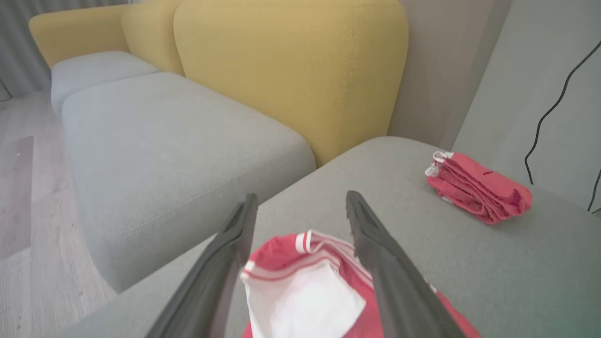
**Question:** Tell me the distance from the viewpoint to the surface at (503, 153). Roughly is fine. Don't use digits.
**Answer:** thirty-three inches

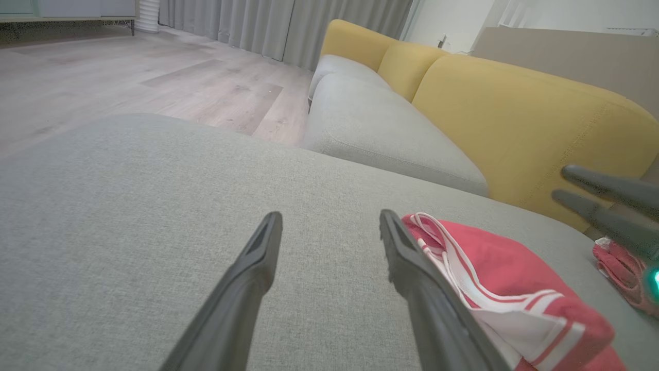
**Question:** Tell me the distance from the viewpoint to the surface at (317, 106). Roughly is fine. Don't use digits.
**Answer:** forty inches

